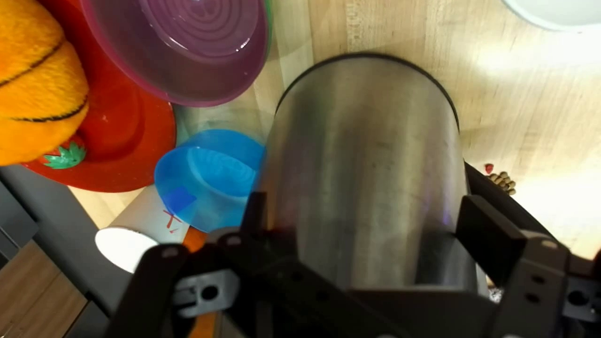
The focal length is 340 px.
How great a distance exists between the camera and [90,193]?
420 mm

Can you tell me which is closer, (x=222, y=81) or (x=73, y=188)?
(x=222, y=81)

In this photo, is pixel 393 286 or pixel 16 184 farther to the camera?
pixel 16 184

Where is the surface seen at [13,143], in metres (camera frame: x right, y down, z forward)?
(-0.212, -0.019, 0.254)

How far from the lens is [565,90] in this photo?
0.234 metres

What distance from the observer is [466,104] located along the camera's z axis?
0.255 meters

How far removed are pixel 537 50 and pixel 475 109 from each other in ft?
0.169

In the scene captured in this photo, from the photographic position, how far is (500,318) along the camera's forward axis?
7.4cm

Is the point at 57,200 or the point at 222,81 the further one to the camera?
the point at 57,200

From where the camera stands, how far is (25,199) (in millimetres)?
2340

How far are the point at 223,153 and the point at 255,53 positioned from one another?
105 mm

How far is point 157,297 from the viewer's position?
0.086m

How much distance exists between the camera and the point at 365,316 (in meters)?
0.074

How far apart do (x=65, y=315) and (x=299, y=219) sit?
3378 mm

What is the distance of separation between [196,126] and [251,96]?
7.1 centimetres

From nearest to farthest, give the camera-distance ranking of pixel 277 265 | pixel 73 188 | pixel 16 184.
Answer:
1. pixel 277 265
2. pixel 73 188
3. pixel 16 184

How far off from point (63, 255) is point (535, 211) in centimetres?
328.4

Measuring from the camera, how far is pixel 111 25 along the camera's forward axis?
0.229 metres

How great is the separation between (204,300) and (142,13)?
8.46 inches

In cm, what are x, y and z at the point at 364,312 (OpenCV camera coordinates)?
(1.4, 3.1, 7.5)

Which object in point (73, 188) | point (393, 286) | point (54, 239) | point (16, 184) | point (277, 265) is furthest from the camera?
point (54, 239)

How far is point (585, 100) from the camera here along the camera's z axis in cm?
23.7

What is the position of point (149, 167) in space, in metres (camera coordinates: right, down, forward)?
(-0.154, -0.002, 0.350)
